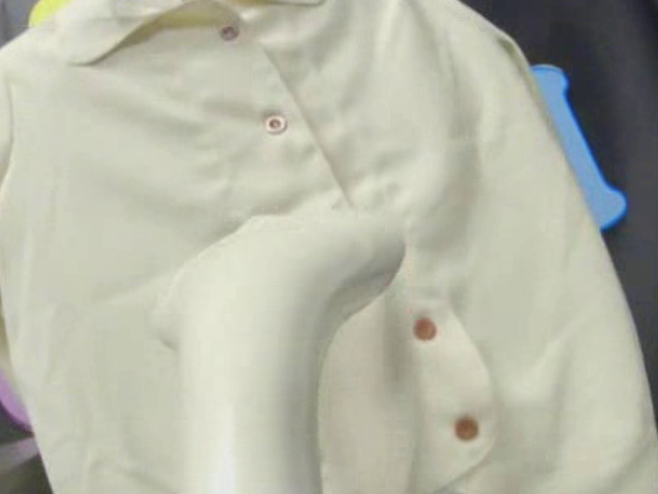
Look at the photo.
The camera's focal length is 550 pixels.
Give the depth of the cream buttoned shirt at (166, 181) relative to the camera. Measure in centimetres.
approximately 34.5 centimetres

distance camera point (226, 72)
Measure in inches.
approximately 14.8 inches

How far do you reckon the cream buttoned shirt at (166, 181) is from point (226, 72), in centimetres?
approximately 10.6 centimetres

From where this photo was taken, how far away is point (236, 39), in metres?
approximately 0.386 metres

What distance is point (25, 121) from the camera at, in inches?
approximately 14.1 inches

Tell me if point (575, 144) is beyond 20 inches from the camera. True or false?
true

